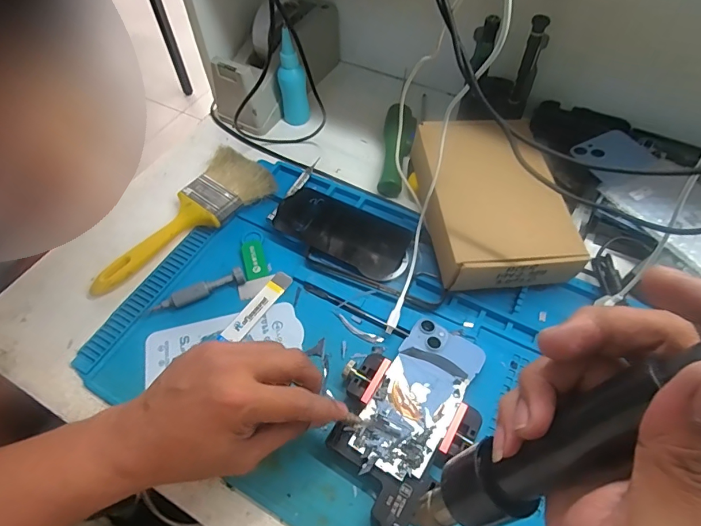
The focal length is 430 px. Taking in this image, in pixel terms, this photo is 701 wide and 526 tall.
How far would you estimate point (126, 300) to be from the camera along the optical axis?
0.442 meters

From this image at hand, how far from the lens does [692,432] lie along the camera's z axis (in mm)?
135

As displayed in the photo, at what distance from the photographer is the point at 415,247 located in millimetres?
445

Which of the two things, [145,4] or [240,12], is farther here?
[145,4]

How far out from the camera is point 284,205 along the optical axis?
48.2cm

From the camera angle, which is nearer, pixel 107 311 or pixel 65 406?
pixel 65 406

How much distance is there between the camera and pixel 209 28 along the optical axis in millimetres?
526

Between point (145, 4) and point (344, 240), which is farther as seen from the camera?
point (145, 4)

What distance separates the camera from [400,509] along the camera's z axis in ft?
1.043

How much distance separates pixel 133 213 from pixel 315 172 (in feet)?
0.714

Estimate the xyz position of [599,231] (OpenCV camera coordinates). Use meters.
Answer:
(0.268, -0.034, 0.464)

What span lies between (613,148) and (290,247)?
39.1cm

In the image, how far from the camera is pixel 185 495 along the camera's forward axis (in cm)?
34.8

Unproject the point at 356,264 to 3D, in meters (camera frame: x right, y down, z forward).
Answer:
(0.006, 0.001, 0.445)

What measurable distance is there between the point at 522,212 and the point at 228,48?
424mm

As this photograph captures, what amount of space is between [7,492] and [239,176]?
1.130 feet

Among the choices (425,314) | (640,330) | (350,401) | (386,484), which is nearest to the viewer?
(640,330)

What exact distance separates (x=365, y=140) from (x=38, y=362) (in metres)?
0.442

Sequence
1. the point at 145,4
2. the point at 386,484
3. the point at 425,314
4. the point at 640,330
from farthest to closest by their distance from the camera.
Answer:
the point at 145,4 > the point at 425,314 > the point at 386,484 > the point at 640,330

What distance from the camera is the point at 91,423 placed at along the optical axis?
293 mm

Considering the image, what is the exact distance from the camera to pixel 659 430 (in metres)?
0.139

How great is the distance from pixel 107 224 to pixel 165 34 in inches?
59.61

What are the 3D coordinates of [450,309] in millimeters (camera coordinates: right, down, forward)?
(99, 46, 423)
